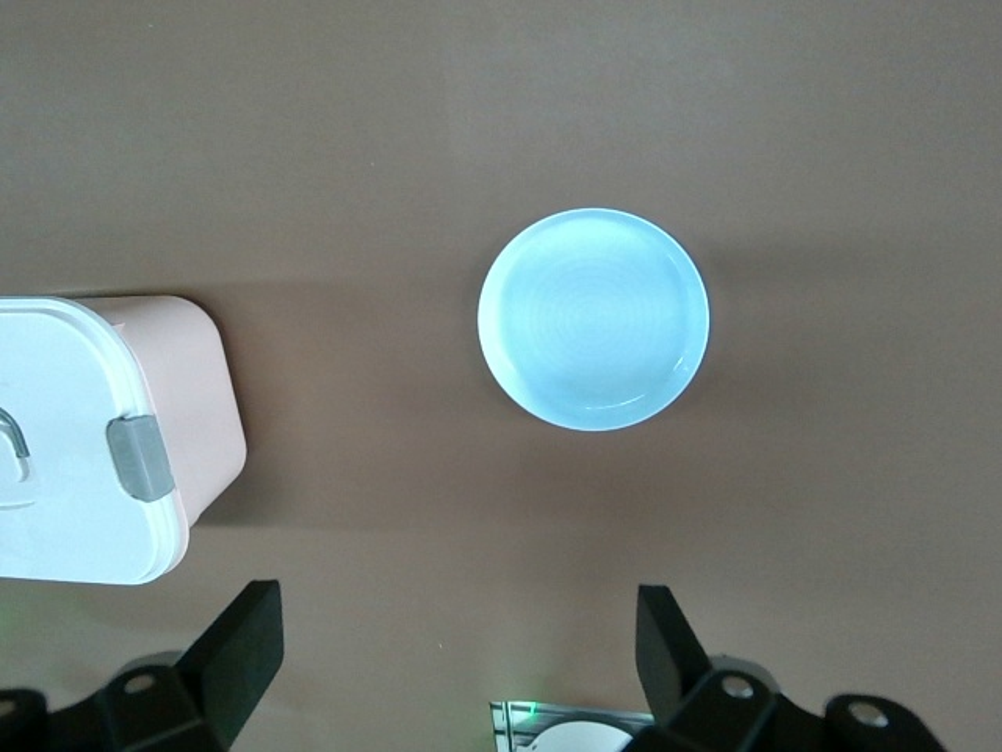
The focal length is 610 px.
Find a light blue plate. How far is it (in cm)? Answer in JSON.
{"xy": [592, 320], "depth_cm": 49.9}
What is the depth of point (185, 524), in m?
0.48
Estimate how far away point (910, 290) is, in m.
0.45
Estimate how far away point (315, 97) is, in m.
0.48
